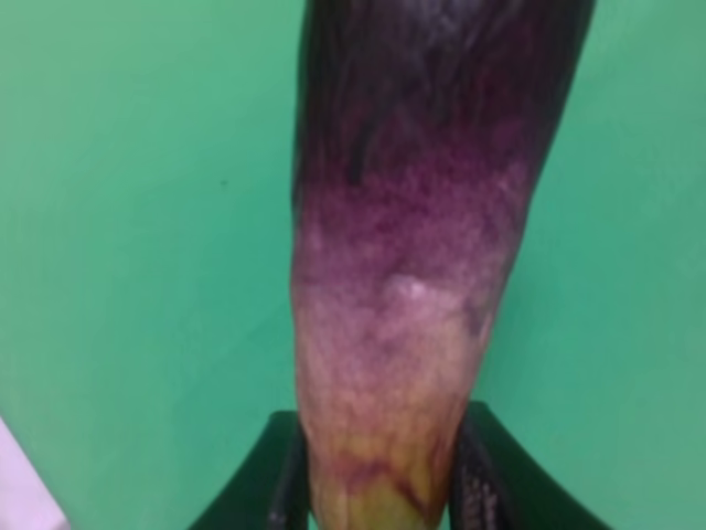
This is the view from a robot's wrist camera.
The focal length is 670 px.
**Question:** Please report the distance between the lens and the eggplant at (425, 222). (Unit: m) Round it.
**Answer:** 0.09

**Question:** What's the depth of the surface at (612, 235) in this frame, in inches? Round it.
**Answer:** 13

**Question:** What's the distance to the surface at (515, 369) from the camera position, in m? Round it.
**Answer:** 0.33

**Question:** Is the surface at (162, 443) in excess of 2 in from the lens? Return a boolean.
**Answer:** true

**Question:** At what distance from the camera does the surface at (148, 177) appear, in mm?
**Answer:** 307

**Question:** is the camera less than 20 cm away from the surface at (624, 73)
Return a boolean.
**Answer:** false

